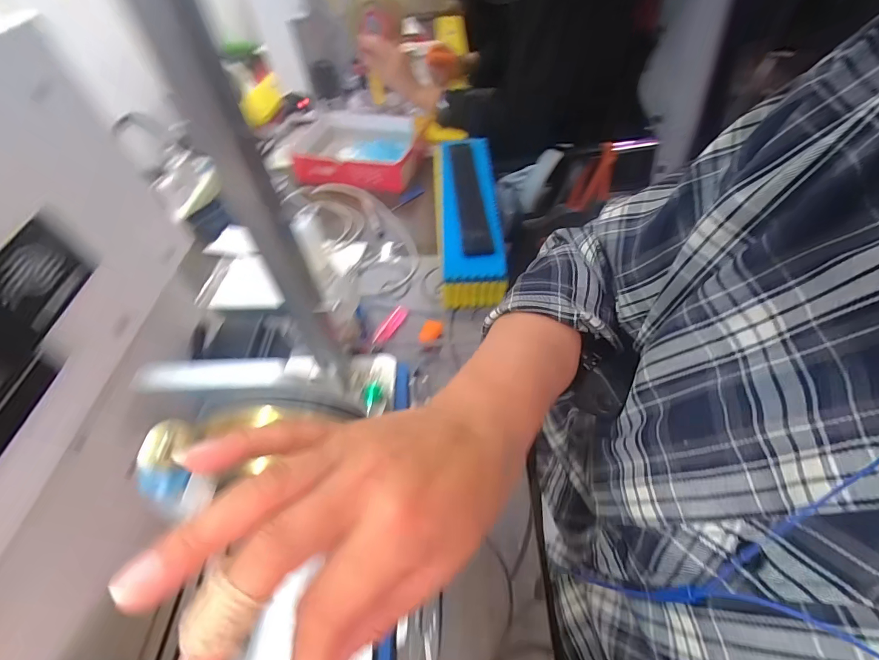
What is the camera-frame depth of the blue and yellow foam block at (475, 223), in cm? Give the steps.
Opposite edges: (463, 139), (476, 308)
Actual size across the view ≈ 26.2 cm
Apparent size = √((476 - 463)² + (308 - 139)²) = 169 px
Focal length ≈ 400 px
Distance from the camera = focal length · actual size / apparent size = 400 · 26.2 / 169 = 62.0 cm
